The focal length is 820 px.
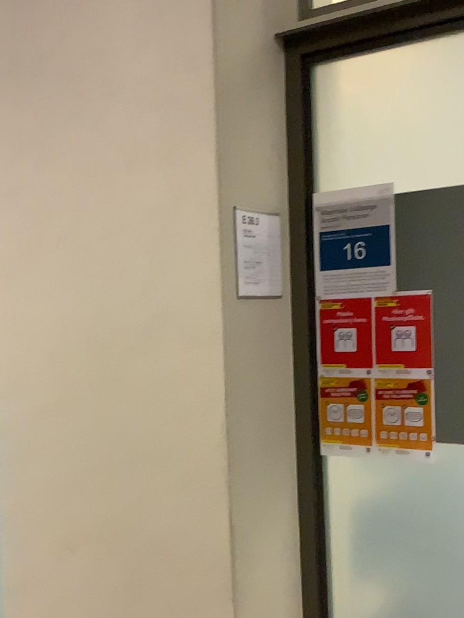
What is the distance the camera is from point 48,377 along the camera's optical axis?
2202 mm

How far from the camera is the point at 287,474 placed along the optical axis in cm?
202

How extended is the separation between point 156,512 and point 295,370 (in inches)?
20.2

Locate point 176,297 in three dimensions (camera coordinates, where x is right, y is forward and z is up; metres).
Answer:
(-0.13, 1.97, 0.03)

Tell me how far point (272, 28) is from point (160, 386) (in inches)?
36.0

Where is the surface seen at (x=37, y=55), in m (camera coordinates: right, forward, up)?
(-0.52, 2.21, 0.68)

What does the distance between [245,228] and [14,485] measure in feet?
3.29

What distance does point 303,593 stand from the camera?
7.02ft

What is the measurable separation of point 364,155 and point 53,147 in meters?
0.81

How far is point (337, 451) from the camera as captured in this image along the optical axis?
211cm

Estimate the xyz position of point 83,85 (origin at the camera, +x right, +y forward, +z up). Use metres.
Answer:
(-0.38, 2.12, 0.57)

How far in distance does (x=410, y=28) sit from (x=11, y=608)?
1.88 meters

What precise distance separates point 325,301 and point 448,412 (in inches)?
16.4

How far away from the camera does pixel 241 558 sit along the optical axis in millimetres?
1924

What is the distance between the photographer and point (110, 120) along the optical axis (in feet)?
6.80

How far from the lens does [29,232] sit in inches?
87.7

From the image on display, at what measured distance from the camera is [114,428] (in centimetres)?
208

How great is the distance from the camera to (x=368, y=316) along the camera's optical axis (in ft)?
6.74
